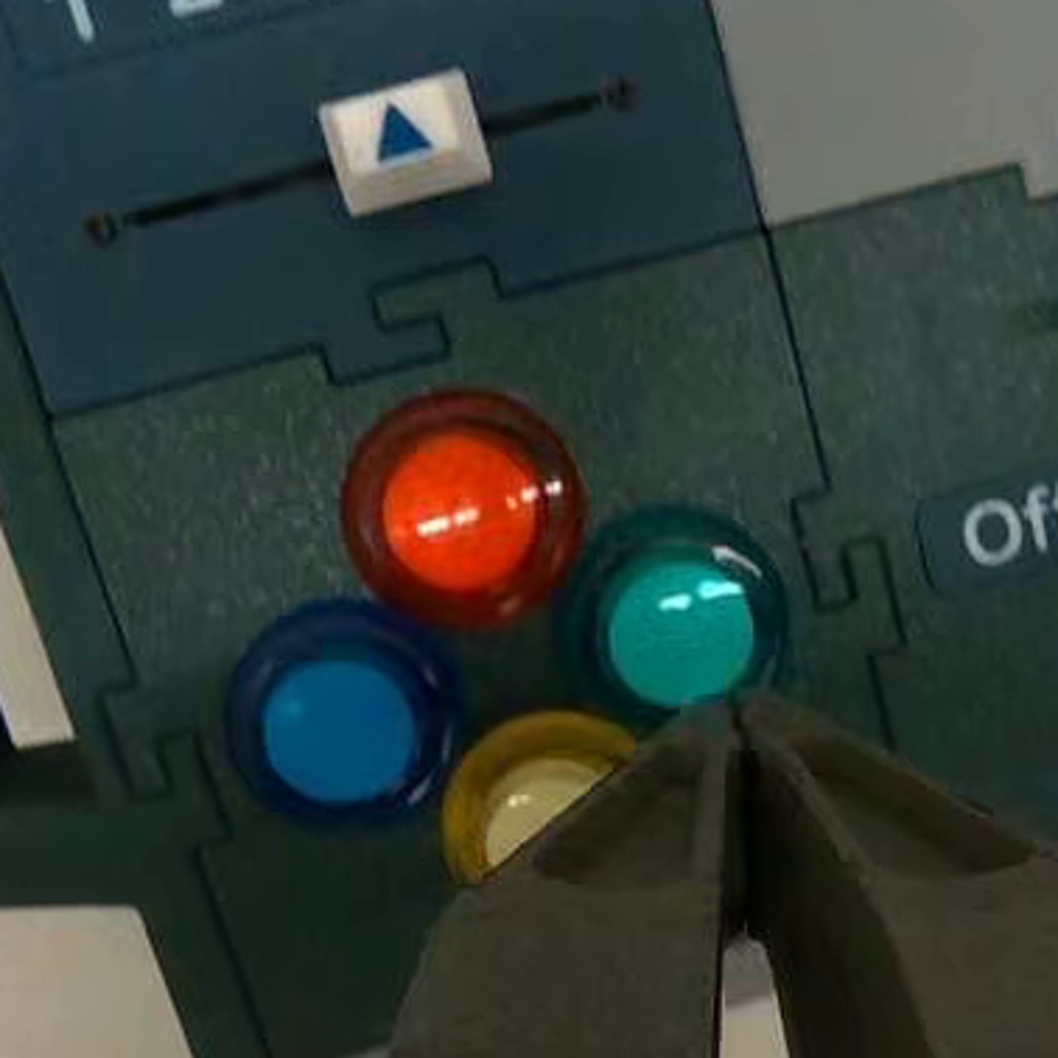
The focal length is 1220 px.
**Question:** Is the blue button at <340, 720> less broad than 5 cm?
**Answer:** yes

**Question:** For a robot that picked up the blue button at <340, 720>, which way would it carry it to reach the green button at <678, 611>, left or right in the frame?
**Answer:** right

